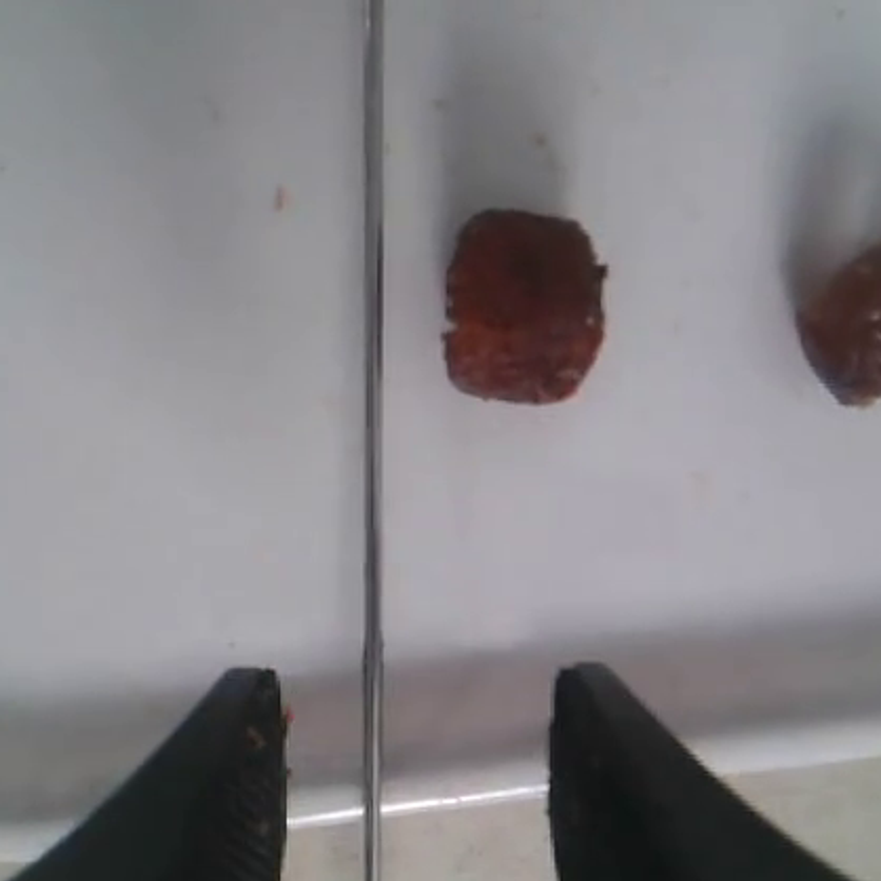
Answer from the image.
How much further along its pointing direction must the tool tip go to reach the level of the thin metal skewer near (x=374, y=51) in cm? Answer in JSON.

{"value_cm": 5.5}

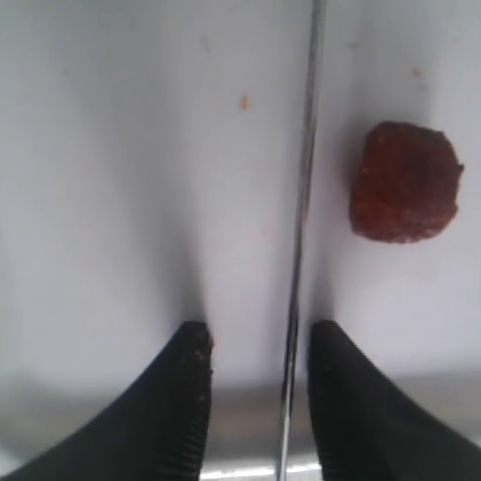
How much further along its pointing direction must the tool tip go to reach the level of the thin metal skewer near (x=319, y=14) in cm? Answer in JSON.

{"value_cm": 1.2}

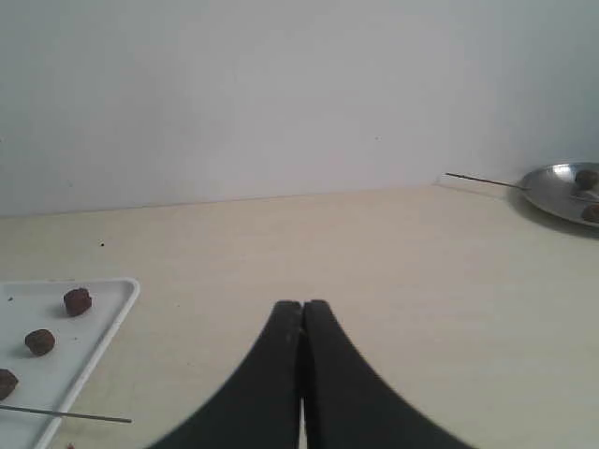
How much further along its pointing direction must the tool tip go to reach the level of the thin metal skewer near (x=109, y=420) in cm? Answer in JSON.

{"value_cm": 17.8}

